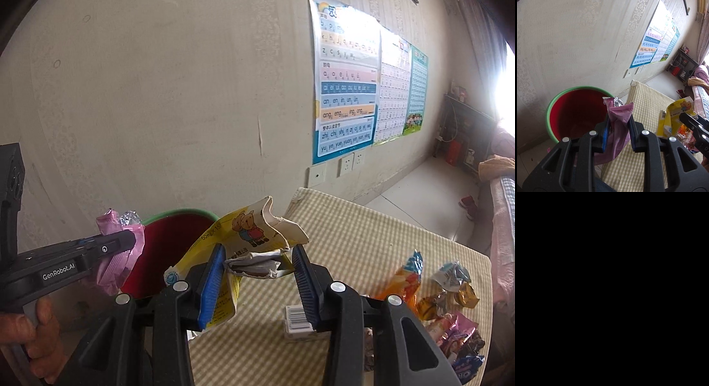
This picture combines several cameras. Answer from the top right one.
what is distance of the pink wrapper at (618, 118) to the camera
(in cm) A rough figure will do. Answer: 10
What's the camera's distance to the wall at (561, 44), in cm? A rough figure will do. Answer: 23
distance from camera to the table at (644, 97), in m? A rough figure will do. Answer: 0.42
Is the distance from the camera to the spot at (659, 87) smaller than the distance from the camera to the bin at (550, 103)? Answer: no
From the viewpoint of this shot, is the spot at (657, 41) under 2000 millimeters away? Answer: yes
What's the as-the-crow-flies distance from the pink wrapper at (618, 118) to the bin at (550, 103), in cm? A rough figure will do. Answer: 24
